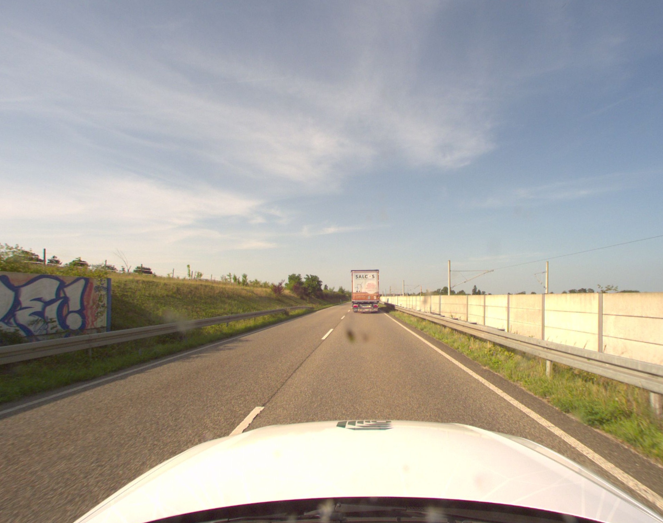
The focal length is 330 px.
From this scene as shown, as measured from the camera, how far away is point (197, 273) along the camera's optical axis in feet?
140

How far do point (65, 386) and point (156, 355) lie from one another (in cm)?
271

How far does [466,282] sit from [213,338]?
36.5 meters

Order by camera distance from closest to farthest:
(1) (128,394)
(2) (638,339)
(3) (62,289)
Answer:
(1) (128,394)
(3) (62,289)
(2) (638,339)

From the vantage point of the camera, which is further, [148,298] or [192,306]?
[192,306]

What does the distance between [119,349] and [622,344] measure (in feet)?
62.0

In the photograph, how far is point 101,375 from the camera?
7052mm

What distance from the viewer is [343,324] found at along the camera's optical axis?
64.3ft

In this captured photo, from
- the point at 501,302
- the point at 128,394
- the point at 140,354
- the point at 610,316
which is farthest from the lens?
the point at 501,302

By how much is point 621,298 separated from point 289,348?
14.5 m

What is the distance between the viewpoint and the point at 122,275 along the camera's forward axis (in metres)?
28.3

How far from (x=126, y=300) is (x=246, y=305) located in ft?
47.3

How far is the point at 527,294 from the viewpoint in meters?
22.0

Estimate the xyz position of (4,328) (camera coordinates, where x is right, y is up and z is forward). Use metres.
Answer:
(-7.76, -1.61, 8.57)

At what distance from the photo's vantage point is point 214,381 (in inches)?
245

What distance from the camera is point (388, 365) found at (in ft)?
23.3

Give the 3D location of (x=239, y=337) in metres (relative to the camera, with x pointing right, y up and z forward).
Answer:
(-3.77, -3.12, 14.00)

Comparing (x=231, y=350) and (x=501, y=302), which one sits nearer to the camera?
(x=231, y=350)

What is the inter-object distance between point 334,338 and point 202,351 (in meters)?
4.62

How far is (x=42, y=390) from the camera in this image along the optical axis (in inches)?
232

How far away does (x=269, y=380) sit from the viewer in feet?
20.1

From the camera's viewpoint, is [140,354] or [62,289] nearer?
[140,354]

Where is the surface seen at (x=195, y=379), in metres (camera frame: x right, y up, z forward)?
(-2.60, -2.26, 6.50)
